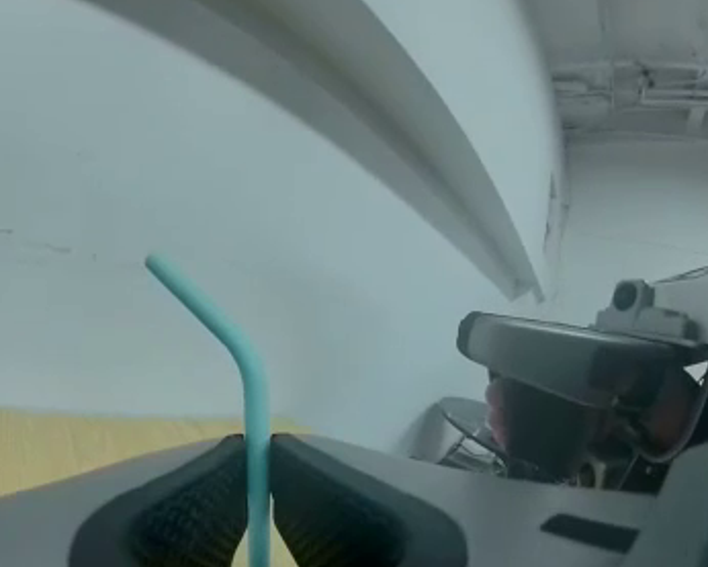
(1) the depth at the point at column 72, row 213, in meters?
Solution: approximately 0.293 meters
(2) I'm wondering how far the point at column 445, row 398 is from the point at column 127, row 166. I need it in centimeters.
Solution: approximately 140.4 centimeters
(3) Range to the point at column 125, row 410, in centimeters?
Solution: approximately 38.3 centimeters
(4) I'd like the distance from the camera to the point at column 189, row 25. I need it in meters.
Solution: approximately 0.365 meters
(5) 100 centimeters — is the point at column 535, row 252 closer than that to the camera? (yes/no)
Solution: no
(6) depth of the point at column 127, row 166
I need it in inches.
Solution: approximately 13.5 inches
